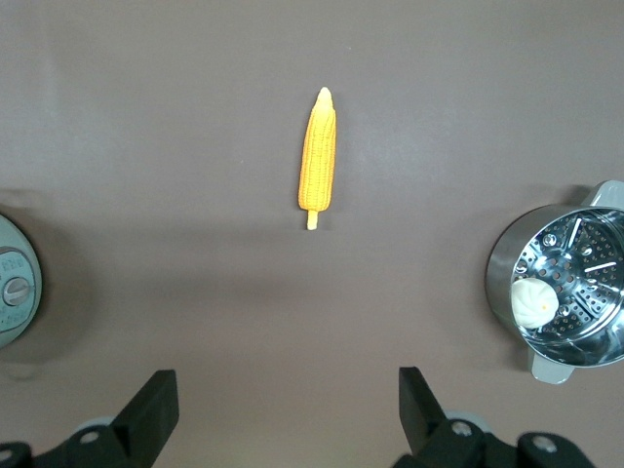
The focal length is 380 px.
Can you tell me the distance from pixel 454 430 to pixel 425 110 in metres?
0.55

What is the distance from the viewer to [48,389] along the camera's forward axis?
0.65 m

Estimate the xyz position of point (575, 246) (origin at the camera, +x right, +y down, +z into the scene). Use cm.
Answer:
(42.1, 1.7, 60.2)

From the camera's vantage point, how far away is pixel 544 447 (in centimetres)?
9.3

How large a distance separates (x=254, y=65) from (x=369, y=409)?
59.1 cm

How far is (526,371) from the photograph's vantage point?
633 millimetres

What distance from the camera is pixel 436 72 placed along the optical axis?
1.854 feet

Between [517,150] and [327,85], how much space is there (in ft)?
1.02

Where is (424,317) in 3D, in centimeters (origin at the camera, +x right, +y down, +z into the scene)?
(18.2, 13.5, 62.1)

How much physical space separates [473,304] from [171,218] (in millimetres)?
510

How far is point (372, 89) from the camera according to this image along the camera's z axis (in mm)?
570

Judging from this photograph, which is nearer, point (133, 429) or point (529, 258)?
point (133, 429)

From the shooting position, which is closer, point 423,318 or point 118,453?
point 118,453

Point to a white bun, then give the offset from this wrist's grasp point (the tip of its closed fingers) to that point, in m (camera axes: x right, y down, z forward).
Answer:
(533, 302), offset (0.345, 0.043, 0.407)

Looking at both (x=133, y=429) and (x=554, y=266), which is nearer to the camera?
(x=133, y=429)

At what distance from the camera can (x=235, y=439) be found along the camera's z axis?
25.89 inches

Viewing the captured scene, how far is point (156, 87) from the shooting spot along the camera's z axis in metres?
0.57

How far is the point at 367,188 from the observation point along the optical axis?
1.943 ft
